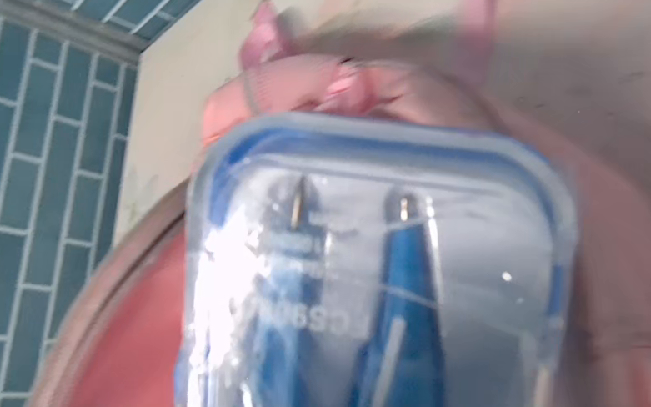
Of the spot at pixel 299,142 and the spot at pixel 310,19, which has the smaller depth?
It looks like the spot at pixel 299,142 is nearer.
Is the spot at pixel 236,64 further away from the camera than the spot at pixel 87,148?
Nope
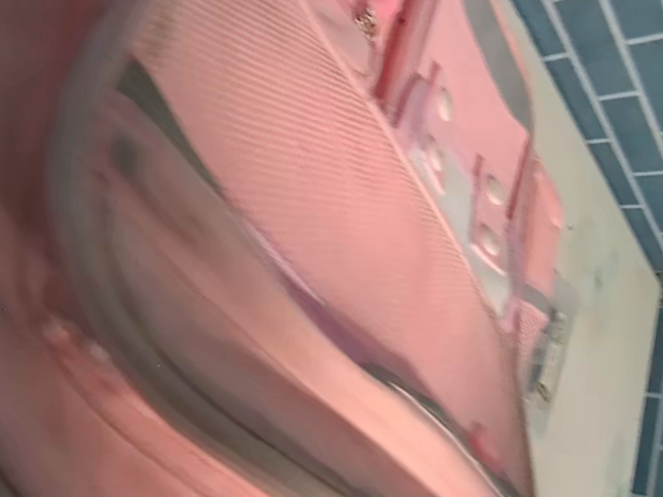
Of the spot at pixel 617,392 and the spot at pixel 367,76, which has the smaller depth?
It looks like the spot at pixel 367,76 is nearer.
Is the spot at pixel 281,117 further away from the camera than the spot at pixel 622,181?
Nope
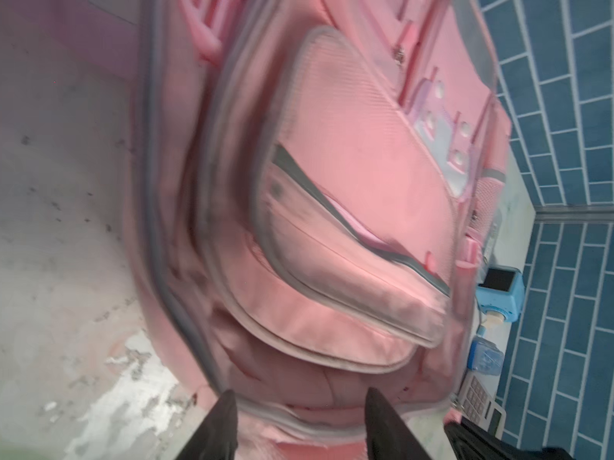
Of the spot at pixel 399,419 and the spot at pixel 21,75, which has the smaller depth?
It looks like the spot at pixel 399,419 is nearer.
Is the spot at pixel 354,128 further away from the camera than the spot at pixel 420,332?
Nope
